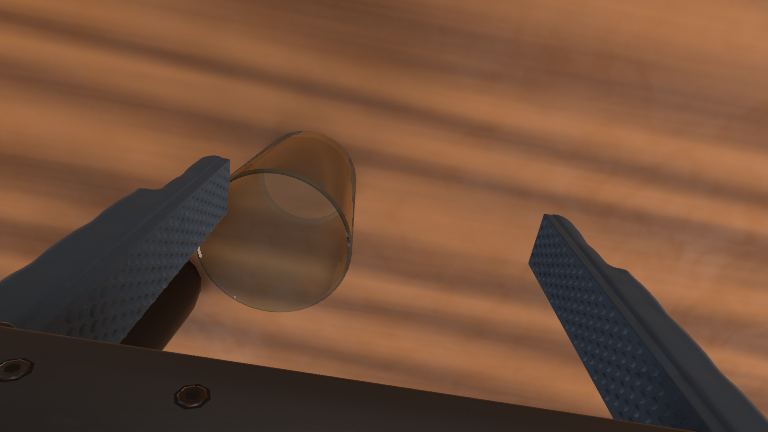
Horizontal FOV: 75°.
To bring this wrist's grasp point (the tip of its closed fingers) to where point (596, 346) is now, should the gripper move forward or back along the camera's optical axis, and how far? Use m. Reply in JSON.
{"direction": "back", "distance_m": 0.062}

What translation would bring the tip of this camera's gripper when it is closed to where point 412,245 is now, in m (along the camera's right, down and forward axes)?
(0.019, 0.021, 0.129)

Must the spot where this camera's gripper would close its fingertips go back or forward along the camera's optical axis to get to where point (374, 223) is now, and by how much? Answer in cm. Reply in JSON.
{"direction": "forward", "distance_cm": 12.4}

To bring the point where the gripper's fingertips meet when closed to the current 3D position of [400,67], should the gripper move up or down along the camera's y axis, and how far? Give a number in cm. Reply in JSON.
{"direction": "up", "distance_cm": 8.6}

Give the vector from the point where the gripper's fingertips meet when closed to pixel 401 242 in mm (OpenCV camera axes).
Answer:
(11, 19, 129)

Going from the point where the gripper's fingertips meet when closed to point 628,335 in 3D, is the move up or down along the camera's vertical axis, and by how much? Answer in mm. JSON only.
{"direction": "down", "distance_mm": 33}

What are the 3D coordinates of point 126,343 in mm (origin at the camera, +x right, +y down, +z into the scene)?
(-134, 66, 261)

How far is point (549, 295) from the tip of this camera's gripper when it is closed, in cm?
7.2

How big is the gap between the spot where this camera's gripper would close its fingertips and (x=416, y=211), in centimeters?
12.2

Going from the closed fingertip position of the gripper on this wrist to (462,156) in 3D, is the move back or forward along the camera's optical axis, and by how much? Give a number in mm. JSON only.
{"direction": "forward", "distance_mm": 106}

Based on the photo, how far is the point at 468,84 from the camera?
298mm

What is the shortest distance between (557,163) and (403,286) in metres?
0.130

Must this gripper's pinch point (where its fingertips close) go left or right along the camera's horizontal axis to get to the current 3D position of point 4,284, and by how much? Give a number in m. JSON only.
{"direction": "left", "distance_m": 0.077}

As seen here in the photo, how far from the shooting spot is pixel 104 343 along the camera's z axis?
75mm

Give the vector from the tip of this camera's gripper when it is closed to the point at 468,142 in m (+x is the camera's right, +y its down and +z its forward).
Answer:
(0.052, -0.044, 0.102)

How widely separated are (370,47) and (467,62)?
5.7 cm

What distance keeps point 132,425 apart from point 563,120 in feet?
0.958

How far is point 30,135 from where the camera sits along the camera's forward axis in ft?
1.030

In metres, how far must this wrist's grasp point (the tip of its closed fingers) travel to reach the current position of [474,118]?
0.125

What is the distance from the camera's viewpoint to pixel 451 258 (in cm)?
34.1
